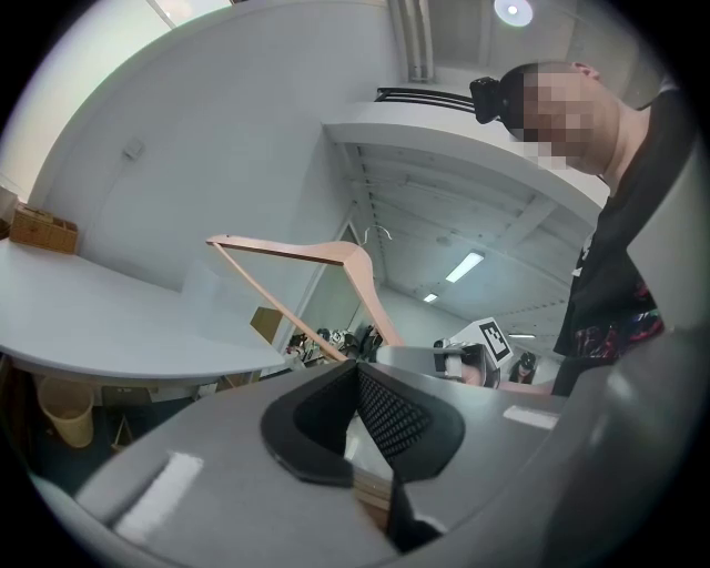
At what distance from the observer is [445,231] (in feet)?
7.802

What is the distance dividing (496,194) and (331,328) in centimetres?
396.1

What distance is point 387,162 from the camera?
5.619ft

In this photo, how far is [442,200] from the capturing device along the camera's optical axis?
185.6 cm

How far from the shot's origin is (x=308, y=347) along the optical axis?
2.698 meters

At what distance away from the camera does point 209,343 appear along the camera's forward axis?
18.93 inches

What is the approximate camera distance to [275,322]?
1.701m

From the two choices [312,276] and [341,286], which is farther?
[341,286]

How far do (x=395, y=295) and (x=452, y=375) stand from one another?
19.847 ft

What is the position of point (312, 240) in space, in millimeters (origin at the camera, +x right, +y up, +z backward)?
(-502, 494, -1884)

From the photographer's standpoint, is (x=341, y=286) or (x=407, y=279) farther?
(x=407, y=279)

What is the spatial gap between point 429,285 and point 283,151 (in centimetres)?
493.7

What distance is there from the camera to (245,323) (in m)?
0.650

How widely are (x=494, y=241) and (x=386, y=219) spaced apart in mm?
1786

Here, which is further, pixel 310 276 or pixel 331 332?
pixel 331 332

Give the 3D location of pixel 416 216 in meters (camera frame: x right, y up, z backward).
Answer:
(0.951, 1.023, -2.419)

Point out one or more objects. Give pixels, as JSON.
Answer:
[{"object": "wastebasket", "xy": [60, 411]}, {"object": "hanger", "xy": [355, 260]}]

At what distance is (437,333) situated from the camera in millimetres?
5443
